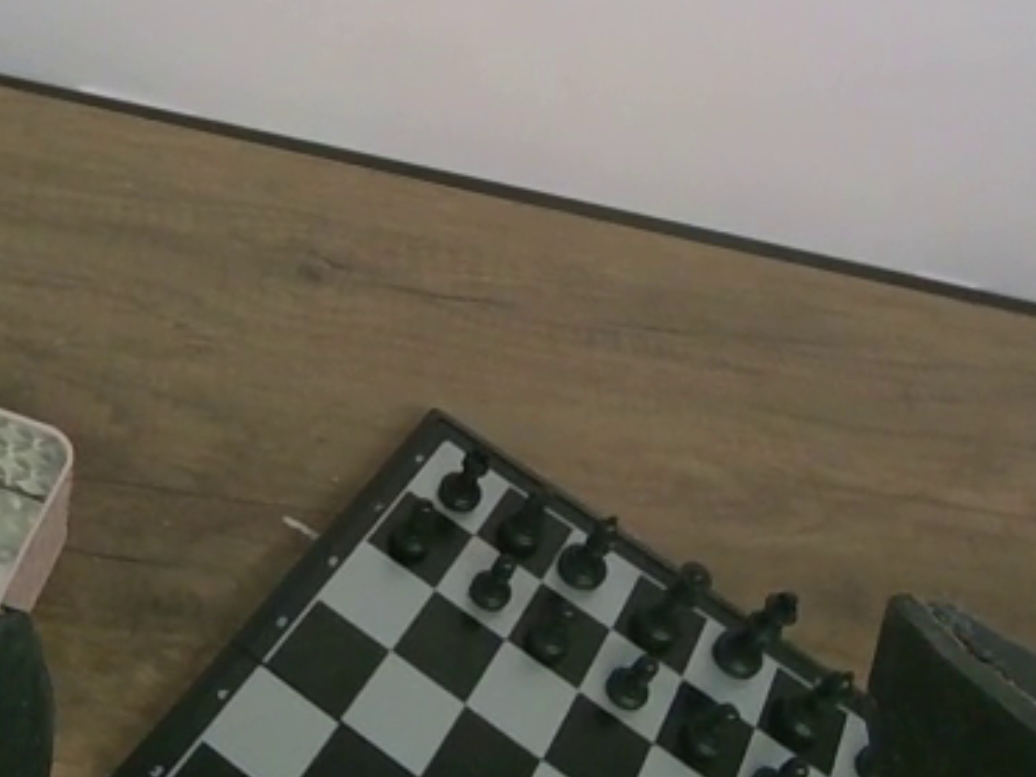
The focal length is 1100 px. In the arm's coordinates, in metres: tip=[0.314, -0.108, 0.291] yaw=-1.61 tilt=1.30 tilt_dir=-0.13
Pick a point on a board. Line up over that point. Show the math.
Board: pixel (378, 770)
Where the gripper would land: below the image
Offset right in the image: about 0.055 m
Offset up in the image: about 0.112 m
Image right, in the arm's axes = (cos(yaw), sin(yaw)) = (cos(-1.61), sin(-1.61)) = (-0.039, -0.999)
Image up, in the arm's axes = (-sin(yaw), cos(yaw)) = (0.999, -0.039)
Move = offset right * image right + offset up * image up = 0.055 * (-0.039, -0.999) + 0.112 * (0.999, -0.039) = (0.110, -0.059) m
New position = tip + move = (0.314, -0.108) + (0.110, -0.059) = (0.424, -0.167) m
Distance to move = sqrt(0.110^2 + (-0.059)^2) = 0.125 m
Already lined up (within 0.02 m)? 0.125 >= 0.02, so no
